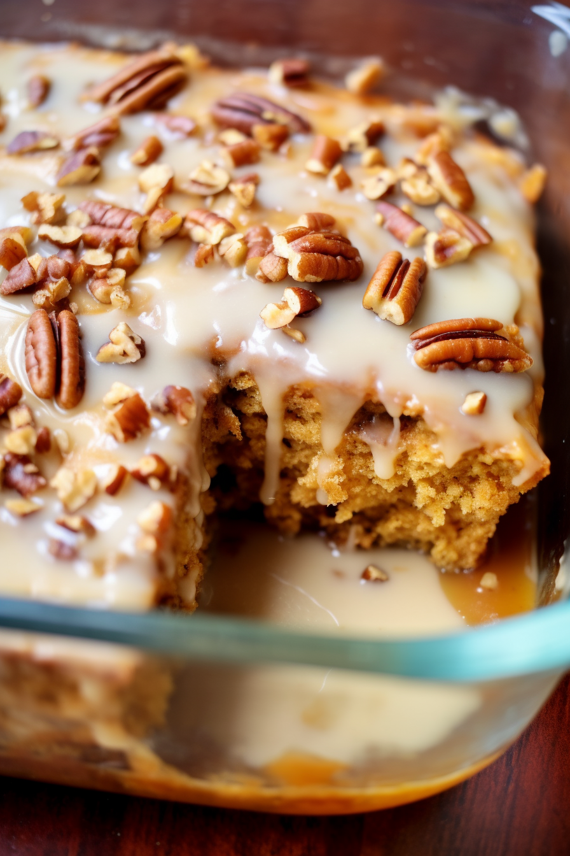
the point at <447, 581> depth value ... 36.7 cm
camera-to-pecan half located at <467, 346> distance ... 32.9 cm
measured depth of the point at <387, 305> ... 33.2 cm
